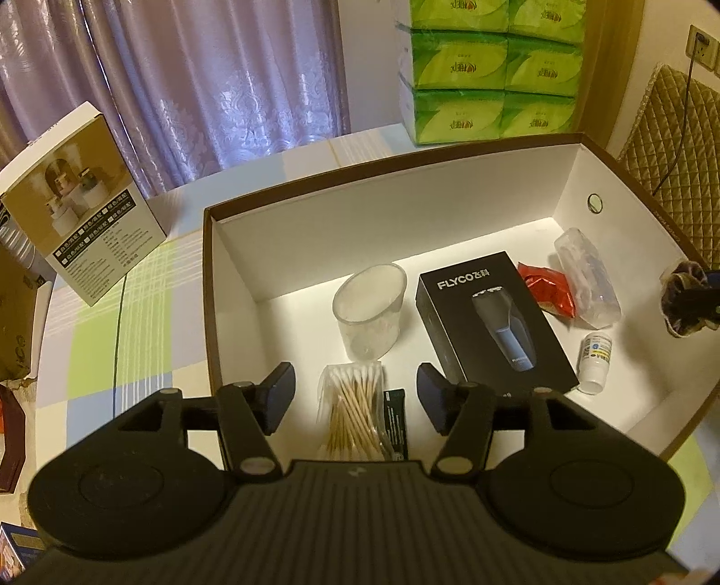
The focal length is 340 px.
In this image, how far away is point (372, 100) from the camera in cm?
106.3

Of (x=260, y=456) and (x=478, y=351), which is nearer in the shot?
(x=260, y=456)

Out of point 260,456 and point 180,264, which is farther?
point 180,264

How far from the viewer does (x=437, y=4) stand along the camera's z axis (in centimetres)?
25.8

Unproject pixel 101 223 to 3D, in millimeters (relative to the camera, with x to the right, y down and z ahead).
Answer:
(-258, -68, 259)

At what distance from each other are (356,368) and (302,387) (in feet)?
0.162

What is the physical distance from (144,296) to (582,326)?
42.1 cm

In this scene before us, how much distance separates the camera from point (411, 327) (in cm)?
26.4

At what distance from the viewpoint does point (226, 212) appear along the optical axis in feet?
0.662

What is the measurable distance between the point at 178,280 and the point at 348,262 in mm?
176

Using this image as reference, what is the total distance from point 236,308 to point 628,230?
322 mm

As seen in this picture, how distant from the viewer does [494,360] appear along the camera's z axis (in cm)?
20.4

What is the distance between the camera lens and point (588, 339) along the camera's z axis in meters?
0.227

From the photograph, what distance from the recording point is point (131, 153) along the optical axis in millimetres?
762

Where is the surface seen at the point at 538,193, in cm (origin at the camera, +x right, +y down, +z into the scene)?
(16.8, -9.3, 27.9)

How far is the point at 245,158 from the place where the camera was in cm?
95.6

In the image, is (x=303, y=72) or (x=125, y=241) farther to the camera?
(x=303, y=72)
